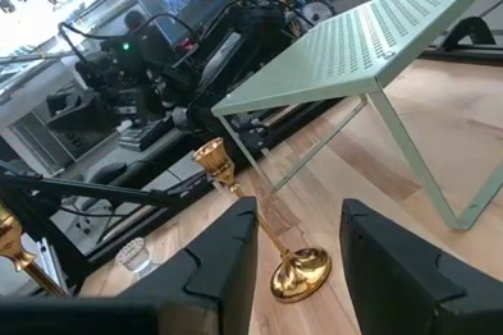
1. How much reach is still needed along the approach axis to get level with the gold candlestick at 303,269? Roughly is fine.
around 10 inches
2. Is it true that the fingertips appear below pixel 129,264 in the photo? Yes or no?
no
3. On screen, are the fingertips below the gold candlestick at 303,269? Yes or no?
no
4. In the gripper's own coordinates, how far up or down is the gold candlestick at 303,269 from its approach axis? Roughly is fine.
down 8 inches
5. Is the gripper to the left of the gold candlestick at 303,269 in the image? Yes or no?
yes
